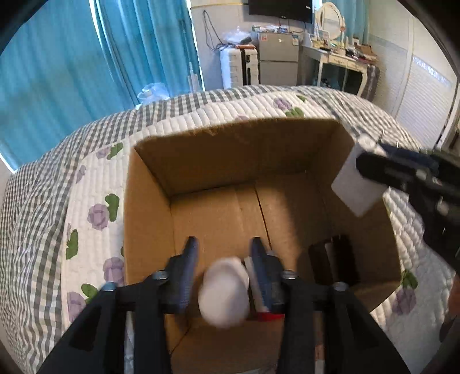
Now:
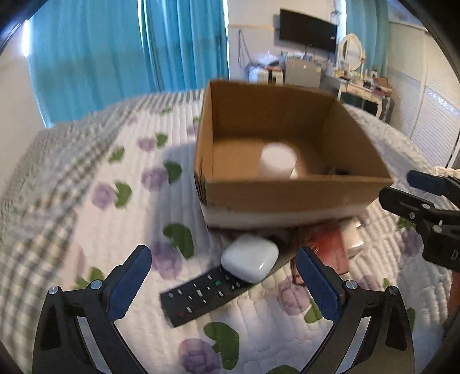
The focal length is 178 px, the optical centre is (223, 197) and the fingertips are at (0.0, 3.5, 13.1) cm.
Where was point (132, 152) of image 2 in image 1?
[85, 232]
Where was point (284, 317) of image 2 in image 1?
out of view
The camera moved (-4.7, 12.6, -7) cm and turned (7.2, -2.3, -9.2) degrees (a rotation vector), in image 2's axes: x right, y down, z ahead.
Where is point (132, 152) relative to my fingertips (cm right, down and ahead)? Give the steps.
Same point in image 1: (85, 232)
Lens distortion: too large to triangulate
Estimated depth: about 27.4 cm
Right of the camera: about -15.9 cm
Down from the camera: about -7.9 cm
Offset = (right, down, depth) - fingertips = (-15.9, -7.9, 27.4) - (0.0, 3.5, 13.1) = (-15.9, -11.4, 14.3) cm
Between the fingers? no
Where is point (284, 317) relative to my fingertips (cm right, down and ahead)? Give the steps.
Same point in image 1: out of view, so can't triangulate
Estimated depth: about 14.2 cm
Right of the camera: about 6.3 cm
Down from the camera: about 12.2 cm
Offset = (right, down, depth) - fingertips = (6.3, 12.2, 14.2) - (0.0, 3.5, 13.1) = (6.3, 8.7, 1.1) cm
Between the fingers? no
